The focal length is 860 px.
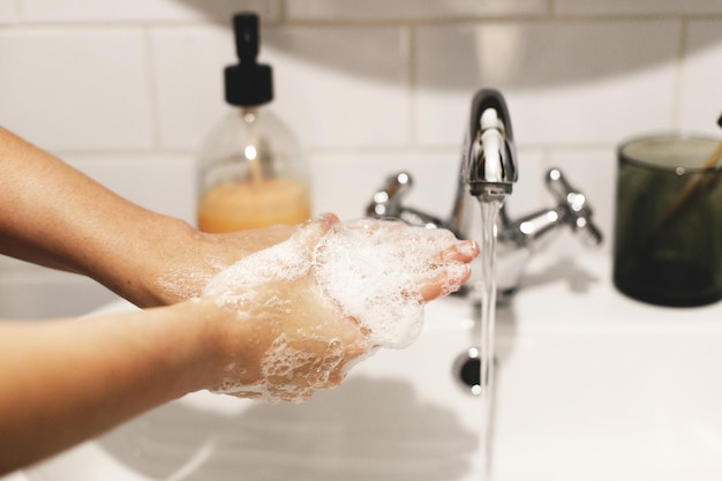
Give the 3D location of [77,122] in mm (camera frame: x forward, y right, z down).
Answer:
(703, -231, -96)

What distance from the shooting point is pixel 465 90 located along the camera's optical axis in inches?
26.9

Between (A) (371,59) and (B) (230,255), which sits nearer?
(B) (230,255)

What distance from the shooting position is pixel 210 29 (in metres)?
0.68

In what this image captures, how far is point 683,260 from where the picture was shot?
0.65 meters

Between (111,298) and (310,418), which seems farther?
(111,298)

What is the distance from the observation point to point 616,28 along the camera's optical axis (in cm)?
66

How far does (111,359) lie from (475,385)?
0.35 meters

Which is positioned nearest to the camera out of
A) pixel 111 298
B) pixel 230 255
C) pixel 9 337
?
pixel 9 337

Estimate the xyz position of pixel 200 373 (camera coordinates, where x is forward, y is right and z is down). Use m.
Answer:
(0.40, -0.07, 0.06)

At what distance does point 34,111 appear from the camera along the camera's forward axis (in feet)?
2.30

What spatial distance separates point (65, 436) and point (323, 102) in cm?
41

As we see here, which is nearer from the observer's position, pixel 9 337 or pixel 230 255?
pixel 9 337

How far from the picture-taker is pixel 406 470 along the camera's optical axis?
2.00ft

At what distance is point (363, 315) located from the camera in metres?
0.49

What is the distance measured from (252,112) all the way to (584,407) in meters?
0.33

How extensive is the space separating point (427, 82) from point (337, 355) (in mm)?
293

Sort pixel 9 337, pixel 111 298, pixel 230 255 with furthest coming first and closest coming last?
pixel 111 298, pixel 230 255, pixel 9 337

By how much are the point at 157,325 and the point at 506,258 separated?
33 cm

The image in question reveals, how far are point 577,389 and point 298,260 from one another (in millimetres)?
264

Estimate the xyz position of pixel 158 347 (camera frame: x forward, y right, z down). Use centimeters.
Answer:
(37, -9, 5)

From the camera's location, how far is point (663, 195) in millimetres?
634

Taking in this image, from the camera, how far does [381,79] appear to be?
683mm
